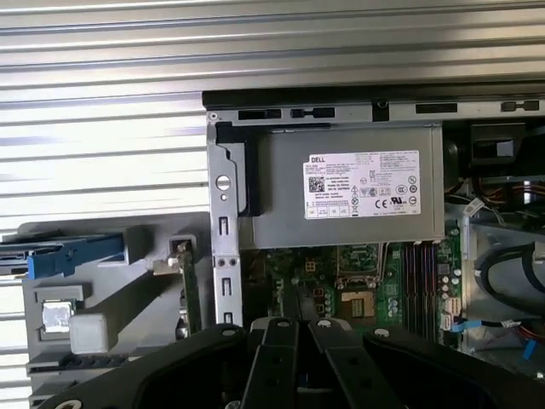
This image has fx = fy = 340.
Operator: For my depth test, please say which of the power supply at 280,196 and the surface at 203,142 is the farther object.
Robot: the surface at 203,142
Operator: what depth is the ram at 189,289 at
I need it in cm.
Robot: approximately 30.7 cm
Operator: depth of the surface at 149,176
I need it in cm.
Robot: approximately 37.6 cm
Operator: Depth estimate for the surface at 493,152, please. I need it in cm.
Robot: approximately 22.9 cm
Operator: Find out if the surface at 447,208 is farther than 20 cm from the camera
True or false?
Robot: true
